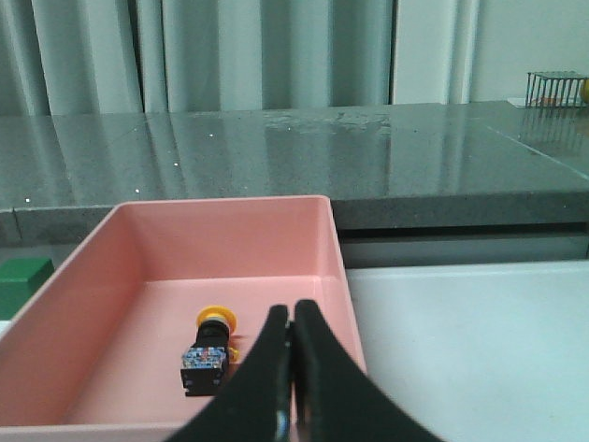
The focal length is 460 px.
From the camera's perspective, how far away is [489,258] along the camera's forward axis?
0.571 m

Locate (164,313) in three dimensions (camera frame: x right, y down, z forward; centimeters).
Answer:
(-14.0, 10.0, 49.7)

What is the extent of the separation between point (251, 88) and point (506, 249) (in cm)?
78.5

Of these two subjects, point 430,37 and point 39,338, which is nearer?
point 39,338

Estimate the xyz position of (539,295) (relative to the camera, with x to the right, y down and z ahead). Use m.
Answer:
(0.267, 0.081, 0.503)

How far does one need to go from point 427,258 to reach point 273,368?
51.9 centimetres

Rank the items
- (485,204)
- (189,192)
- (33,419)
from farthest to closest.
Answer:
1. (189,192)
2. (485,204)
3. (33,419)

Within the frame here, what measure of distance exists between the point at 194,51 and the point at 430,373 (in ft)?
3.205

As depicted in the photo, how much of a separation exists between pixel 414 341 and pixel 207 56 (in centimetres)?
94.5

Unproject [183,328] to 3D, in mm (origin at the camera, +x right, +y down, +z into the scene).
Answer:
(-113, 110, 472)

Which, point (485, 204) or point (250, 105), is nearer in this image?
point (485, 204)

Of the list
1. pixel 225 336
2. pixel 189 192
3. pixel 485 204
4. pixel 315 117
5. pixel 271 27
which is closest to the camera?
pixel 225 336

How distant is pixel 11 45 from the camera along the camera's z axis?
1101 mm

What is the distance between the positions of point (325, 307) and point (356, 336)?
0.183m

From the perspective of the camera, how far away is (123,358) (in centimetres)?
43.2

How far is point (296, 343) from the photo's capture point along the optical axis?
3.65 inches

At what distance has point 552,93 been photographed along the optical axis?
97.9 cm

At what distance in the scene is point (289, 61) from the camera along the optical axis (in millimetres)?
1169

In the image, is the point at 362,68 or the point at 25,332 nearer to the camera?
the point at 25,332

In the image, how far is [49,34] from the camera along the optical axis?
107.7 cm

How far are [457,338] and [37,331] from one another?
0.361 m

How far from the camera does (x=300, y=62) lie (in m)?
1.164

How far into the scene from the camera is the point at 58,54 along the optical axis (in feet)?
3.612
